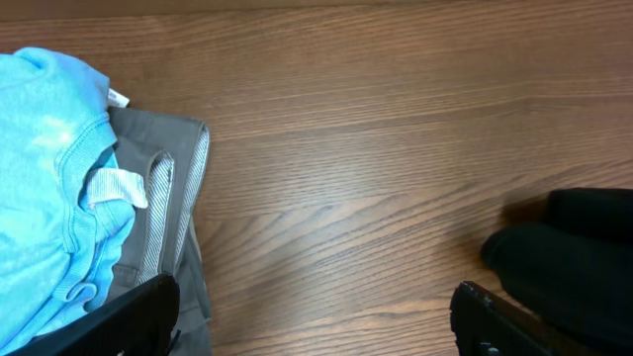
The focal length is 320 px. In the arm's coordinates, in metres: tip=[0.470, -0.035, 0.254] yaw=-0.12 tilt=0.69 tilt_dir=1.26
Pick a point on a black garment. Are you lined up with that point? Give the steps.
Black garment: pixel (544, 260)
Where the gripper would land, going straight down: (279, 260)
Gap right in the picture ≈ 0.236 m
Gap up in the picture ≈ 0.004 m
Picture right, in the arm's axes = (cos(yaw), sin(yaw)) = (cos(-0.12), sin(-0.12)) = (0.993, -0.120)
Picture up, in the arm's axes = (-sin(yaw), cos(yaw)) = (0.120, 0.993)
Move = gap right · picture right + gap up · picture up = 0.236 · (0.993, -0.120) + 0.004 · (0.120, 0.993) = (0.235, -0.024) m
Target = tip + move = (0.470, -0.035) + (0.235, -0.024) = (0.705, -0.059) m
Distance to move = √(0.235² + (-0.024)²) = 0.236 m
Lined up (within 0.02 m)? 0.236 ≥ 0.02, so no
